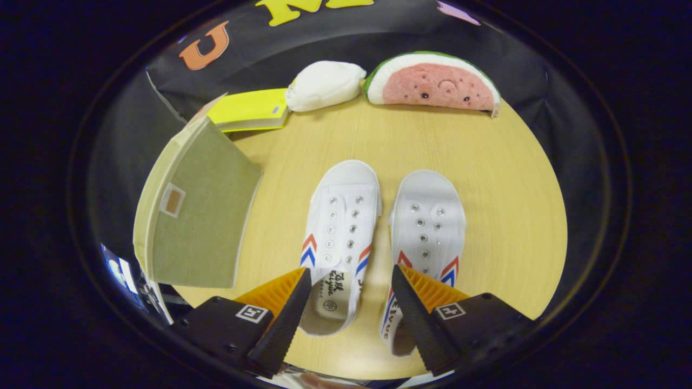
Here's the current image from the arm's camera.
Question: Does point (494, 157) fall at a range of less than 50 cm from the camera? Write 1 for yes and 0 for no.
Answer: 1

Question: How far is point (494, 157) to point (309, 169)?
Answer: 336 mm.

